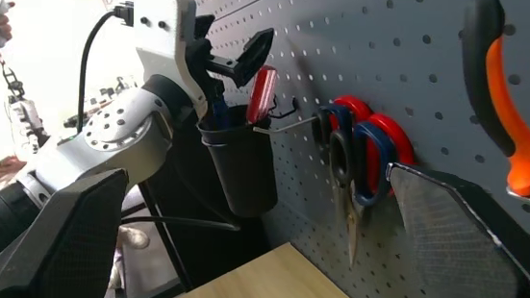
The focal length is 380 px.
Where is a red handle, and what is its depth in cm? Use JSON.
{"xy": [261, 94], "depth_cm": 38.6}
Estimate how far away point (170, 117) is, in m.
0.30
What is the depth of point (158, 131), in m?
0.30
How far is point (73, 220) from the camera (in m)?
0.07
